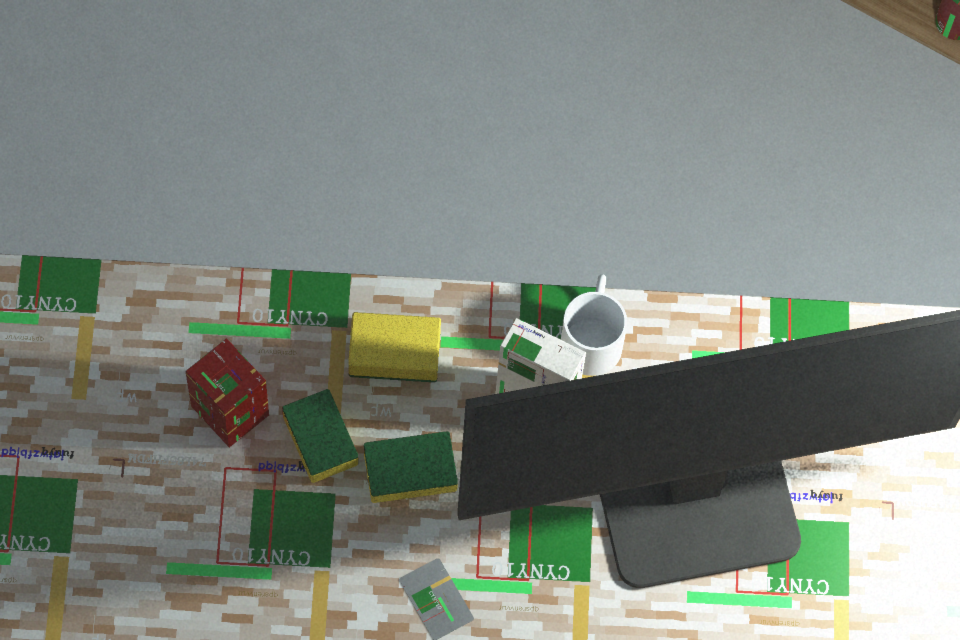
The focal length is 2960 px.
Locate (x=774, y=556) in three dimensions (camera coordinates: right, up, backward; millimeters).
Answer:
(344, -276, -3454)

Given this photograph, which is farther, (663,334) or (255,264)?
(255,264)

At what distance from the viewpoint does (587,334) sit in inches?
140.22

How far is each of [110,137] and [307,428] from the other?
1.196 m

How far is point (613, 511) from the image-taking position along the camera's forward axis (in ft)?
11.383

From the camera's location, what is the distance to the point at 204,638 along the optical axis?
3.405 m

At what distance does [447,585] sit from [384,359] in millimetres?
280

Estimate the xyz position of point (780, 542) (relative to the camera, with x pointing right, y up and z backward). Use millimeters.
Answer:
(352, -261, -3461)

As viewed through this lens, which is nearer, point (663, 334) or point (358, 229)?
point (663, 334)

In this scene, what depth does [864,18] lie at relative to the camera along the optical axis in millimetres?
4658

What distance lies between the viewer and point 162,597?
3422mm

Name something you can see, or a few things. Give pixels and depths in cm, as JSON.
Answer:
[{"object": "sponge", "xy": [320, 435], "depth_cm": 347.1}, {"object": "monitor", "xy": [707, 440], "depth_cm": 325.5}]

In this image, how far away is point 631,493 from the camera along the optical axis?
3479 mm

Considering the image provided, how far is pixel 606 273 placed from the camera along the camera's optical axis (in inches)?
176.18

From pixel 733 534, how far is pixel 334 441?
48.0 cm

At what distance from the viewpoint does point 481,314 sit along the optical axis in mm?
3572

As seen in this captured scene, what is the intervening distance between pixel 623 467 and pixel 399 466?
0.311 metres
